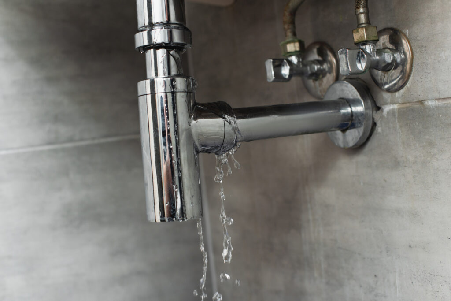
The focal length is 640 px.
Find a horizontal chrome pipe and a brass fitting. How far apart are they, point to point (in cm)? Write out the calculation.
Horizontal chrome pipe: at (264, 122), depth ≈ 65.1 cm
Brass fitting: at (293, 47), depth ≈ 76.3 cm
Gap across the image ≈ 10.2 cm
Depth gap = 76.3 - 65.1 = 11.2 cm
Total distance = √(gap across the image² + depth gap²) = √(10.2² + 11.2²) = 15.1 cm
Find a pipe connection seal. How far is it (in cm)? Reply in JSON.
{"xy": [167, 85], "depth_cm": 59.9}
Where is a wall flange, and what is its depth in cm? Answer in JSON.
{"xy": [357, 109], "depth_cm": 70.9}
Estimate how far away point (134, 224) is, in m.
1.002
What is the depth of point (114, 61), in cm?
99.4
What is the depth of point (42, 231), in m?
0.925
